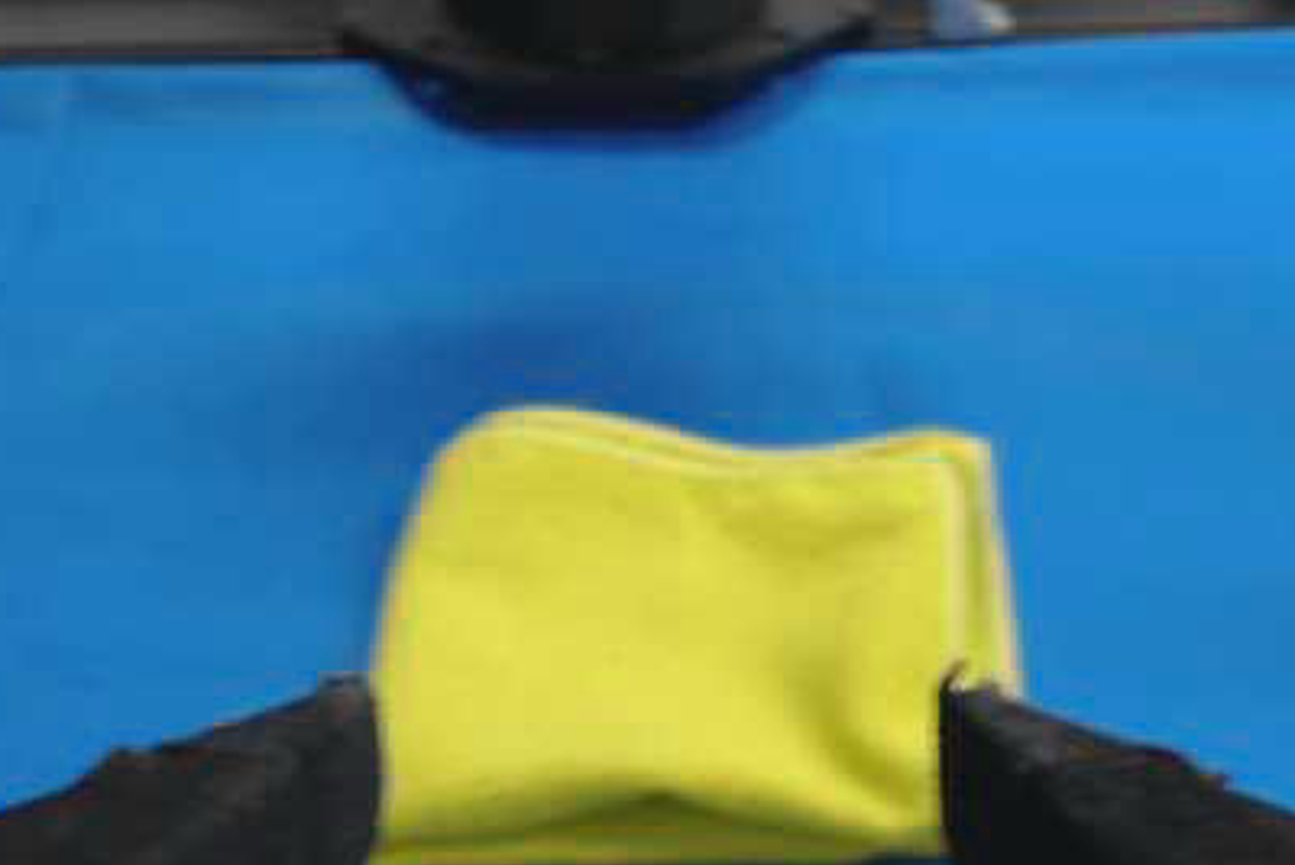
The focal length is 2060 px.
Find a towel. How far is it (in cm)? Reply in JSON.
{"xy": [675, 636], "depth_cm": 47.4}
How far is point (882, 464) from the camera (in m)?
0.519
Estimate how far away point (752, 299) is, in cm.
61.8
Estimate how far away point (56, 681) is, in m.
0.472
